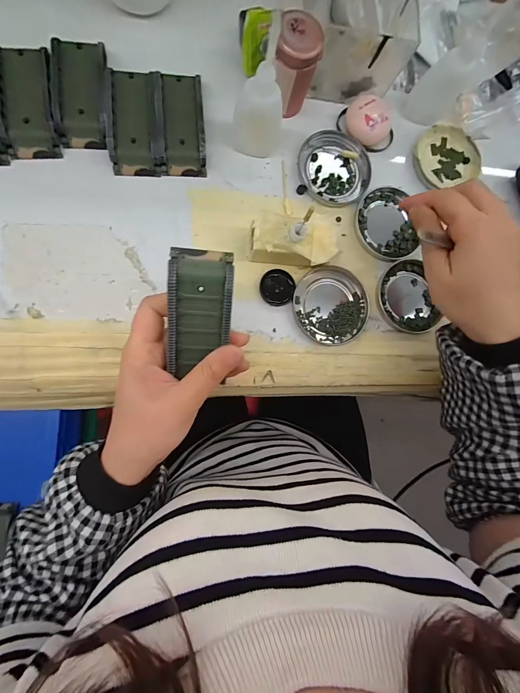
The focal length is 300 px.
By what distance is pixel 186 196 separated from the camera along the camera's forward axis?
0.294 metres

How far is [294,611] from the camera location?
0.162 metres

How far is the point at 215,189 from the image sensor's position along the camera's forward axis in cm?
30.1

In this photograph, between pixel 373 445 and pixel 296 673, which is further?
pixel 373 445

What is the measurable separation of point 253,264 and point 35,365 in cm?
21.3

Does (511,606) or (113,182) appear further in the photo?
(113,182)

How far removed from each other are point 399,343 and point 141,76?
363 millimetres

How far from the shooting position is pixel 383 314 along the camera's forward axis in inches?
12.53

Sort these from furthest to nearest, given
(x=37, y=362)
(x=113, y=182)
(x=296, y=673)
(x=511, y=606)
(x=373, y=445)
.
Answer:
(x=373, y=445) → (x=113, y=182) → (x=37, y=362) → (x=511, y=606) → (x=296, y=673)

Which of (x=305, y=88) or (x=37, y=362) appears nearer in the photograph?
(x=37, y=362)

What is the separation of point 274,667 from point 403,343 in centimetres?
27.4

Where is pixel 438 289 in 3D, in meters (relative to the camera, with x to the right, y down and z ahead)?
(0.145, -0.046, 0.247)

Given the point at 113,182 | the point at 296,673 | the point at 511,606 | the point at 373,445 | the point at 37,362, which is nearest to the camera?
the point at 296,673

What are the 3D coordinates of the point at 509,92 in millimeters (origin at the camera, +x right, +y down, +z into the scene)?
(298, -303, 362)

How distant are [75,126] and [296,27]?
0.212m

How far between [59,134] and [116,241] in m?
0.104

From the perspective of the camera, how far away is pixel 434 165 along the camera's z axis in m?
0.349

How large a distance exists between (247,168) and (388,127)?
0.512 feet

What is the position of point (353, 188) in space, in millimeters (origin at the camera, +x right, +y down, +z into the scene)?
(102, -172, 328)

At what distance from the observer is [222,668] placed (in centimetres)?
13.7

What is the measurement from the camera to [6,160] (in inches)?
10.53

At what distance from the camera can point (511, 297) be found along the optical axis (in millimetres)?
231

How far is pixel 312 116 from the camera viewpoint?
0.329 m
